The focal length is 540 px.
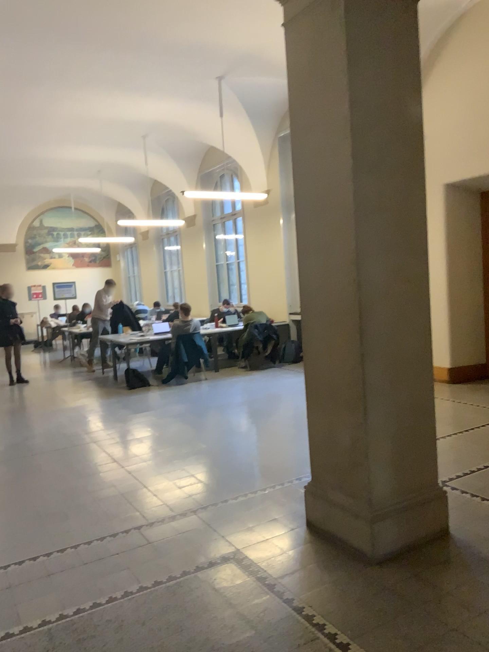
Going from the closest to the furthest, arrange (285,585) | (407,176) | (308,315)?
(285,585)
(407,176)
(308,315)

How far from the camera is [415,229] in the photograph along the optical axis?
2.99 metres

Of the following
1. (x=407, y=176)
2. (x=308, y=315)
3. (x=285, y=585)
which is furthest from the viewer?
(x=308, y=315)

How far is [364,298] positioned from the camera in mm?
2885

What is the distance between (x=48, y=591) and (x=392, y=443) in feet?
6.46

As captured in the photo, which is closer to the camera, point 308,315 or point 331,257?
point 331,257

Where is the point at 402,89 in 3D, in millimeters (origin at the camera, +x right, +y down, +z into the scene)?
(846, -1222, 2889)

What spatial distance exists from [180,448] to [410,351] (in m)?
2.63

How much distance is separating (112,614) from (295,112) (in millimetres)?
2874

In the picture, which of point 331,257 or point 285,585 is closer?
point 285,585

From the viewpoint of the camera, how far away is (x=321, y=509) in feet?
10.6

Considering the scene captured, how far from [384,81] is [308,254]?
0.99 m

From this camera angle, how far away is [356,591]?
8.61 feet

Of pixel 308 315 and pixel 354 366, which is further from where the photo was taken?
pixel 308 315

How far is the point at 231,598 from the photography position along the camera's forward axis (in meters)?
2.63

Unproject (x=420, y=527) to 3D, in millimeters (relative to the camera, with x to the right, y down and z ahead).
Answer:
(996, 1173, 3057)

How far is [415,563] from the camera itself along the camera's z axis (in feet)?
9.34

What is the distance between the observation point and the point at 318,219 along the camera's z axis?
3047 millimetres

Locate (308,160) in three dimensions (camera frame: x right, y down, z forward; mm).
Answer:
(374, -914, 3133)

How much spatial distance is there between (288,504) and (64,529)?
1458 mm

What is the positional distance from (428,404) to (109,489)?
241 cm

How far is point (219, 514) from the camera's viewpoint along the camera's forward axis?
355 cm

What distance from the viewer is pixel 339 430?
317cm
